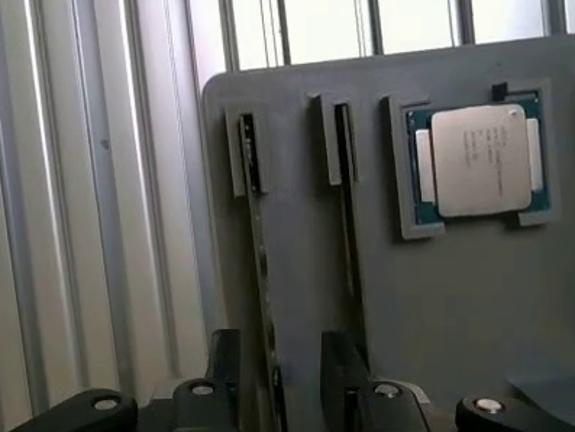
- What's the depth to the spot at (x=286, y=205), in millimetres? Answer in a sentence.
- The z-distance from the camera to the spot at (x=286, y=205) is 238 mm.
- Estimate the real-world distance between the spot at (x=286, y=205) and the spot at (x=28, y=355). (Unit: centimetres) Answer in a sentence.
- distance from the spot at (x=286, y=205) to the spot at (x=28, y=355) is roughly 13.1 cm
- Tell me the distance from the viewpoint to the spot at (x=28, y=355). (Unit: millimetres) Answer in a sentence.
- Relative to the camera, the spot at (x=28, y=355) sits at a depth of 244 mm.
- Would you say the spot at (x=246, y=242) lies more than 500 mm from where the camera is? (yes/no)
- no
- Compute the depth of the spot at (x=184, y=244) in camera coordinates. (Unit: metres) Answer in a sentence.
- The camera sees the spot at (x=184, y=244) at a depth of 0.244 m.
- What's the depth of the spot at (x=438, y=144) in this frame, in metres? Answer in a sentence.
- Seen from the camera, the spot at (x=438, y=144) lies at a depth of 0.227 m.
